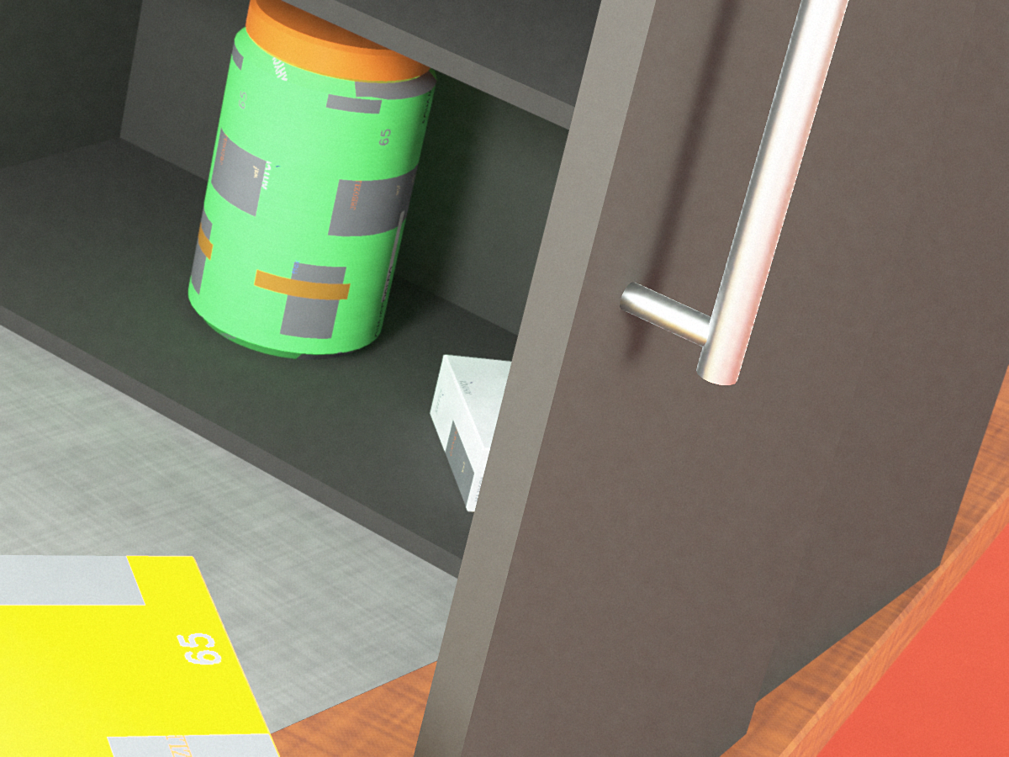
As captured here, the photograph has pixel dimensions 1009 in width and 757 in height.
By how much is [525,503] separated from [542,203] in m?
0.51

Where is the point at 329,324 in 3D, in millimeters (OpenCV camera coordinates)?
(-76, -23, 1107)

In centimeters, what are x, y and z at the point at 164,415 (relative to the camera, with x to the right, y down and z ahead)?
(-14.1, 1.5, 106.2)

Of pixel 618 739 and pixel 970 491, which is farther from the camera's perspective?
pixel 970 491

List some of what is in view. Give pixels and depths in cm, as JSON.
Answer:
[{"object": "jar", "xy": [308, 185], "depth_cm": 107.4}]

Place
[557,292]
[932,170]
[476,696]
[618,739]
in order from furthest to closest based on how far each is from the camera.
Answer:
[932,170], [618,739], [476,696], [557,292]

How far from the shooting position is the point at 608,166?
0.63m

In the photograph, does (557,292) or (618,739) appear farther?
(618,739)

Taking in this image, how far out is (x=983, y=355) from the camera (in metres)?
1.02

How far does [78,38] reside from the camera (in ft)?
4.05

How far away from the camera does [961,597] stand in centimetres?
278.6

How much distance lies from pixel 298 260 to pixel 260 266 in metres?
0.02

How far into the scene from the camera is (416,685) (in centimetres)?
92.4

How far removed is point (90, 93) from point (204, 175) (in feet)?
0.23

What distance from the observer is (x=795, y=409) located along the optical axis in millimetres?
830

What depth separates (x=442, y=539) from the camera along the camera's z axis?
1.00m

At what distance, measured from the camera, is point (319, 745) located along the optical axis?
0.88 m

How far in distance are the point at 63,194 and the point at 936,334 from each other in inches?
18.06
